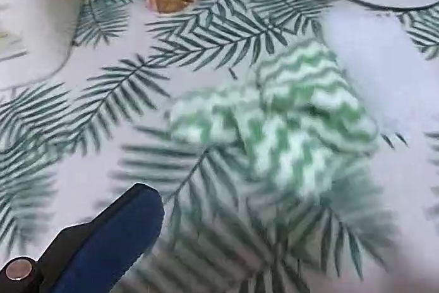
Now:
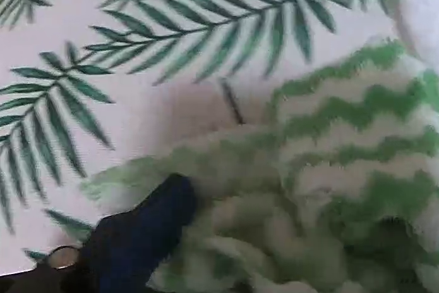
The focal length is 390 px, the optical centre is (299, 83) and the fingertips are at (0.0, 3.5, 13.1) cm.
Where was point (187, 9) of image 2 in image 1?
[207, 37]
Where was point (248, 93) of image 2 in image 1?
[242, 72]
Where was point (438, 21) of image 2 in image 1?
[342, 36]
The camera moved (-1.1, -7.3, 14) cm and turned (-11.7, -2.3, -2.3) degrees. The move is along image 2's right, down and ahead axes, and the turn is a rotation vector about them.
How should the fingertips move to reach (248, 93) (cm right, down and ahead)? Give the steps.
Same point in image 1: (242, 72)
Lens distortion: small
Without the rotation = (242, 72) rotated by (11.7, 2.3, 2.3) degrees = (259, -11)
Shift in y = -11 - 93 = -104 px
Pixels from centre = -11 - 83 = -94 px
Depth = (focal length * move down - pixels from centre * move ahead) / shift = (390 * (-7.3) - (-94) * 14) / (-104) = (-2847 - (-1316)) / (-104) = -1531 / (-104) = 14.7 cm
Right of the camera = (x - centre x) * depth / focal length = (248 - 299) * 14.7 / 390 = -1.9 cm
Down from the camera = (y - centre y) * depth / focal length = (93 - 83) * 14.7 / 390 = 0.4 cm
From the fingertips = (right, down, depth) - fingertips = (-1.9, 0.4, 14.7) - (0.0, 3.5, 13.1) = (-1.9, -3.1, 1.6) cm
Would closing now pinch that exact spot? no
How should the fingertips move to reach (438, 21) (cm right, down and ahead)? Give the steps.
Same point in image 1: (342, 36)
Lens distortion: too large to triangulate
Estimated depth: about 16.5 cm
Right of the camera: about 6.2 cm
Down from the camera: about -2.7 cm
From the fingertips = (right, down, depth) - fingertips = (6.2, -2.7, 16.5) - (0.0, 3.5, 13.1) = (6.2, -6.2, 3.4) cm
Would closing now pinch that exact spot? no
